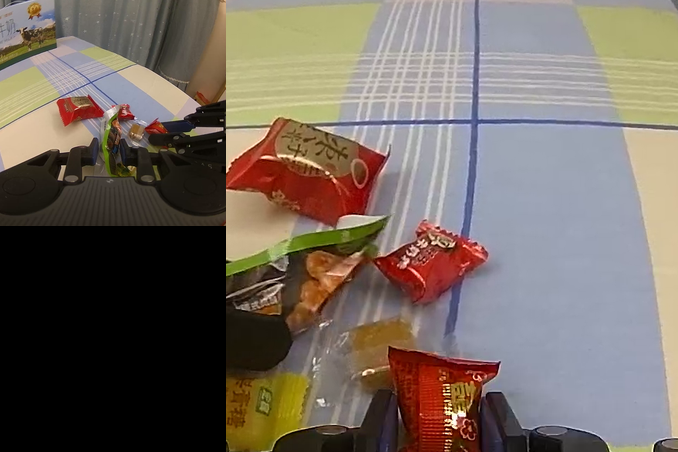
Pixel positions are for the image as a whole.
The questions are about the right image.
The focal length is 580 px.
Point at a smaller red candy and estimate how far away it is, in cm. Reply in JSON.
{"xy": [432, 262], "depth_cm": 20.5}
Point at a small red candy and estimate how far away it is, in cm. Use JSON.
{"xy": [440, 428], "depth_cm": 13.7}
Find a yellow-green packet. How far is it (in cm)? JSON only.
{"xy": [239, 401], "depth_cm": 17.3}
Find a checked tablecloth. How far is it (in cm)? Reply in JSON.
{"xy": [671, 235], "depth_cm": 23.1}
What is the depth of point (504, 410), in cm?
12.2
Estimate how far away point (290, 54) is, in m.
0.357
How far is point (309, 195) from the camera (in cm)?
23.7
